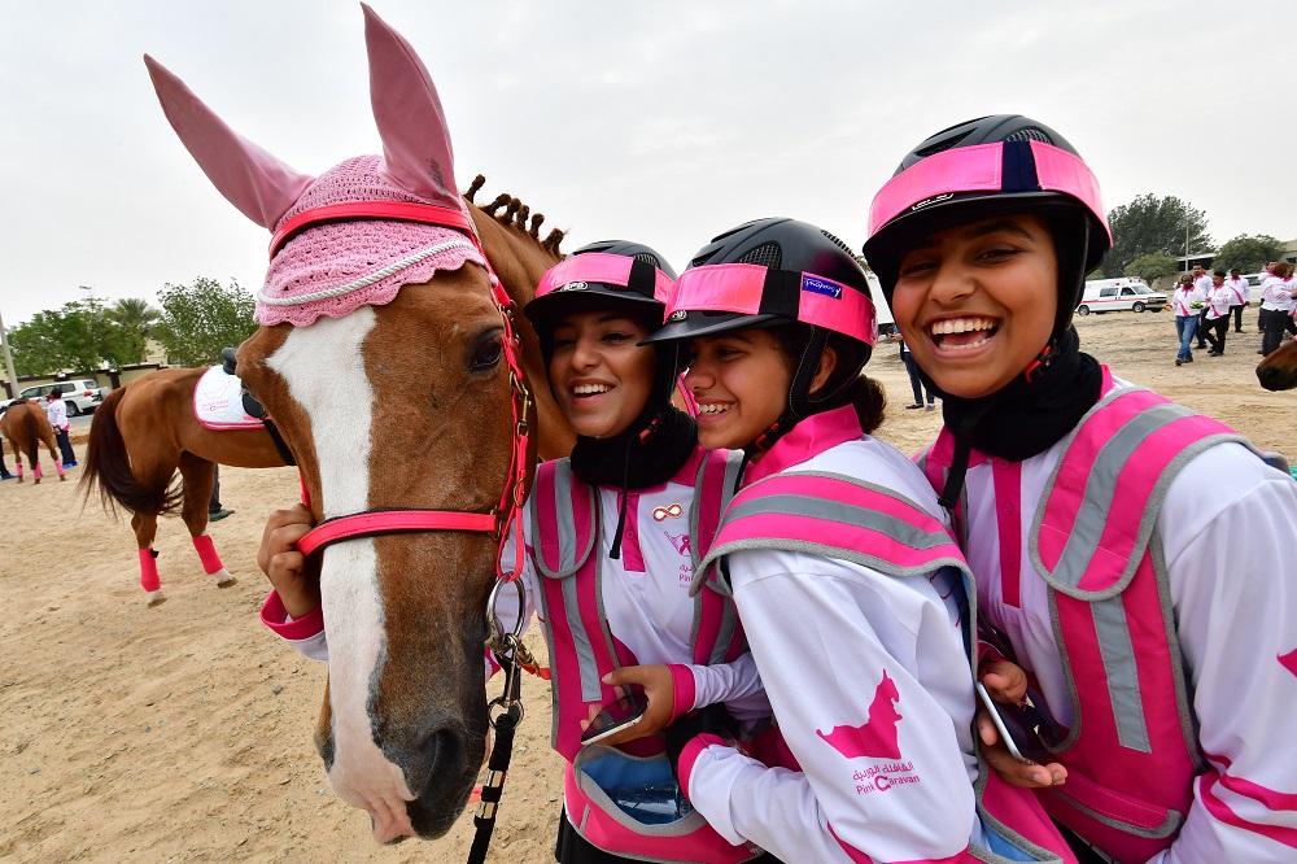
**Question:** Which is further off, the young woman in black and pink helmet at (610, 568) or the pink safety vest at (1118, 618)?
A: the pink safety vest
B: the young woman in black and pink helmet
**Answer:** B

